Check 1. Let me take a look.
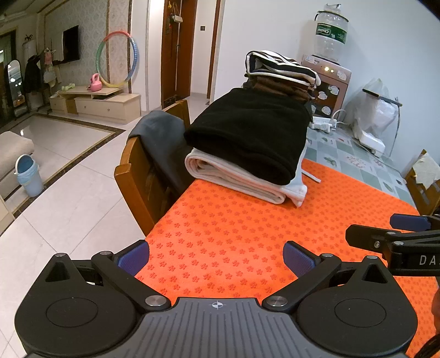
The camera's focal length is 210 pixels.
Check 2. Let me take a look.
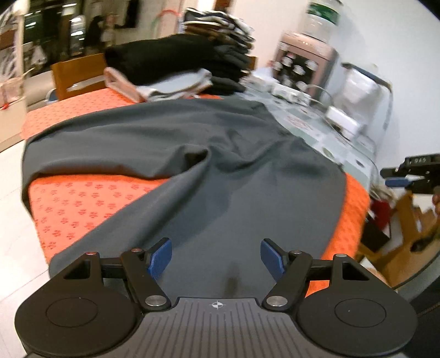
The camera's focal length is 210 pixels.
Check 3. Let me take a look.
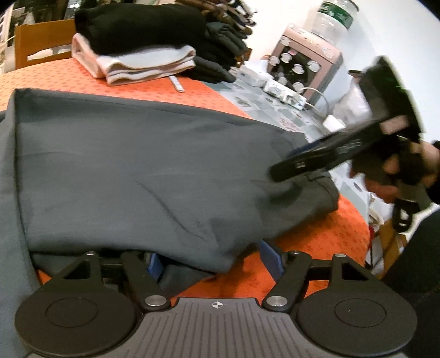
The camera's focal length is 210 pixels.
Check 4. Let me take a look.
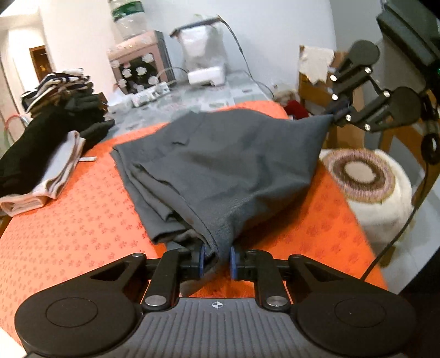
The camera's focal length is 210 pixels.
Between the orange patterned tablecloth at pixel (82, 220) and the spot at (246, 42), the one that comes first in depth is the orange patterned tablecloth at pixel (82, 220).
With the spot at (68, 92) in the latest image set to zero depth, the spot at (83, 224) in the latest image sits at -0.6 ft.
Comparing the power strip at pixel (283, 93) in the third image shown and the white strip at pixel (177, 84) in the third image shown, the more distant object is the power strip.
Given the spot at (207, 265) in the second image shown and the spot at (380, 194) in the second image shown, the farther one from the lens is the spot at (380, 194) in the second image shown.
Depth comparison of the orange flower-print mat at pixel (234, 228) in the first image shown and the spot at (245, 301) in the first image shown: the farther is the orange flower-print mat at pixel (234, 228) in the first image shown.
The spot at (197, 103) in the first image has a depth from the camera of 10.7 ft.
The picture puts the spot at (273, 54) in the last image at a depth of 3.2 ft.
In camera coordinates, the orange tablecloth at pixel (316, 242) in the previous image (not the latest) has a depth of 0.8 ft.
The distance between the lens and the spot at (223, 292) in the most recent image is 0.6 ft.
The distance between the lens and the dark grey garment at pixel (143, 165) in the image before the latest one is 0.6 ft.
